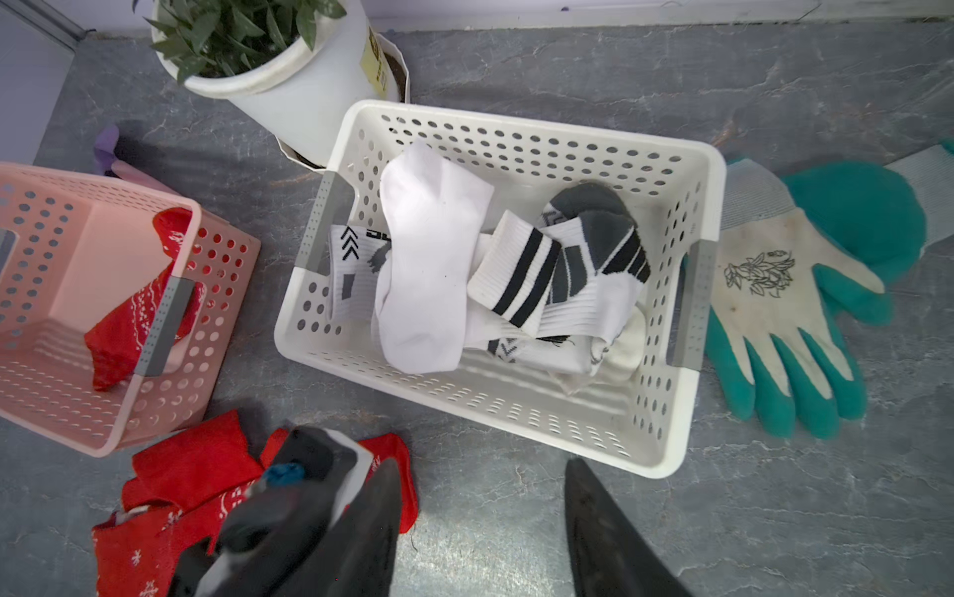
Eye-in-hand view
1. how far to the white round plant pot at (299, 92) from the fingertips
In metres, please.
0.286 m
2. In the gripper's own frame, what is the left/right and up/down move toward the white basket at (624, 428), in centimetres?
Right: 11.6 cm, down: 12.5 cm
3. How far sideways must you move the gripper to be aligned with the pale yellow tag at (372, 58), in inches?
Left: 3.9 in
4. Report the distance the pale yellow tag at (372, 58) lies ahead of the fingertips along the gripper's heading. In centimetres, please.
29.2 cm
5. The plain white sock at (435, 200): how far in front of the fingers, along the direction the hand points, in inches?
8.2 in
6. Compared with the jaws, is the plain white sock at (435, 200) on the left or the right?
Left
